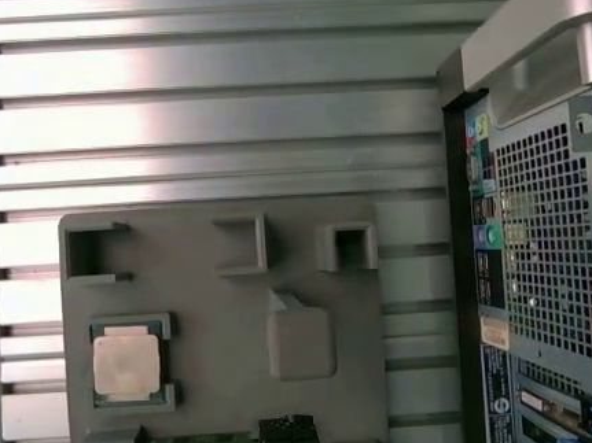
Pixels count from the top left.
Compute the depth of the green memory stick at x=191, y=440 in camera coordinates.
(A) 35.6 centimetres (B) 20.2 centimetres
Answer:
A
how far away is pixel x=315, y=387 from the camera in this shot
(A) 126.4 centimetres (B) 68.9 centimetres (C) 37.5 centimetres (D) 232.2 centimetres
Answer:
C
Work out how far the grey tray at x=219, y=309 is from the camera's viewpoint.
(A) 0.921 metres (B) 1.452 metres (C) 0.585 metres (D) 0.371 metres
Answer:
D
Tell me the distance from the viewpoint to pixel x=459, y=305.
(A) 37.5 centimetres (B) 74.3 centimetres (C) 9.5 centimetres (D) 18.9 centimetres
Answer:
A
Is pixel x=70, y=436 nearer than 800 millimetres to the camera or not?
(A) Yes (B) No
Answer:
A
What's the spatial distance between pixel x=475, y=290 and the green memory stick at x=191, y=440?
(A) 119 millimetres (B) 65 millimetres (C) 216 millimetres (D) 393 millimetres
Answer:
C
